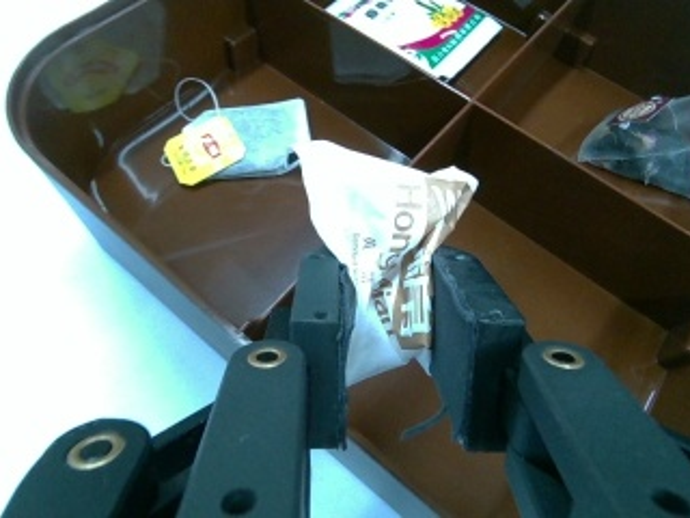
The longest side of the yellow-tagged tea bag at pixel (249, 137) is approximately 66 millimeters.
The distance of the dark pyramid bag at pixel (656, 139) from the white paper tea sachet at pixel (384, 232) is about 182 millimeters.
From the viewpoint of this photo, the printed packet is 256 millimeters away.
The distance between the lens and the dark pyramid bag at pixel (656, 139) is 210 millimeters.
